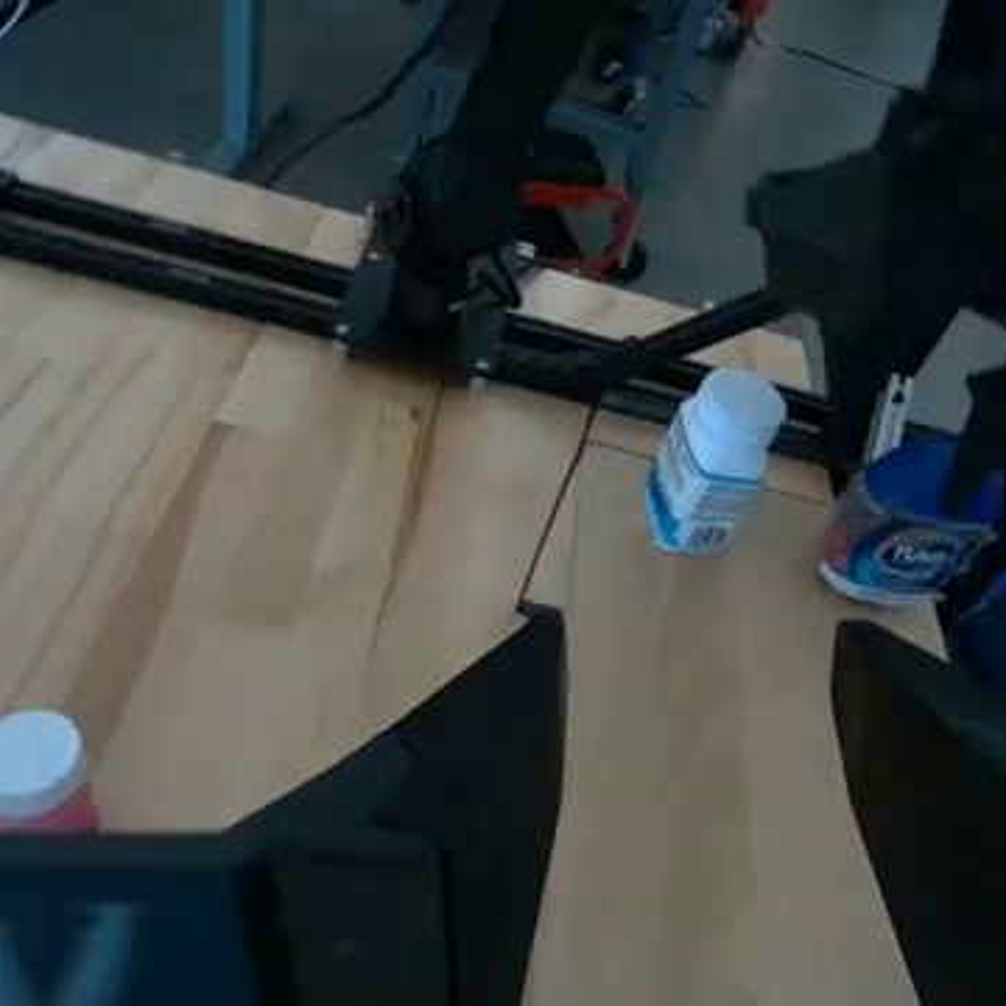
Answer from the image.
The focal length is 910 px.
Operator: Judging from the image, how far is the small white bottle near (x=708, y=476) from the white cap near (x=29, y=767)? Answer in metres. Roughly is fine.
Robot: The segment joining the small white bottle near (x=708, y=476) and the white cap near (x=29, y=767) has a length of 0.31 metres.
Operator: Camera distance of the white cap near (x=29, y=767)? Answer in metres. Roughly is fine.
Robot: Measured from the camera, the white cap near (x=29, y=767) is 0.36 metres away.
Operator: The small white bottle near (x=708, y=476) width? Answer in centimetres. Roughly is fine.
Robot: A grasp on the small white bottle near (x=708, y=476) requires a jaw opening of about 5 centimetres.
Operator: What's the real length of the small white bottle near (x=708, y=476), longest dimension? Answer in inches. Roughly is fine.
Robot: Based on the photo, the length of the small white bottle near (x=708, y=476) is estimated at 4 inches.
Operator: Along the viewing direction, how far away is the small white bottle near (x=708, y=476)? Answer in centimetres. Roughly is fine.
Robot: The depth of the small white bottle near (x=708, y=476) is 41 centimetres.
